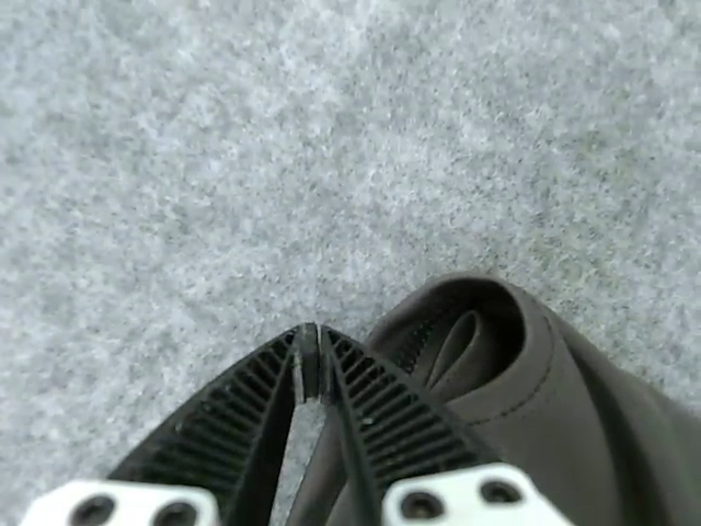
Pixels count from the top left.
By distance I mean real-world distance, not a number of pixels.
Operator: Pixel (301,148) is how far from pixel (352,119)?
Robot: 15 mm.
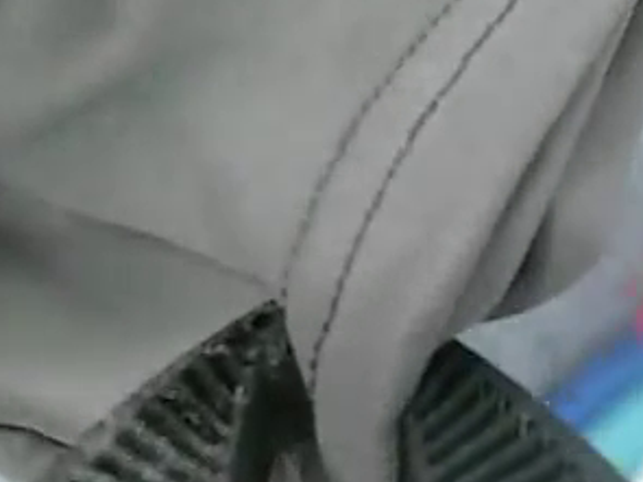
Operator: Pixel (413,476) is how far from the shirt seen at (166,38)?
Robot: 105 mm.
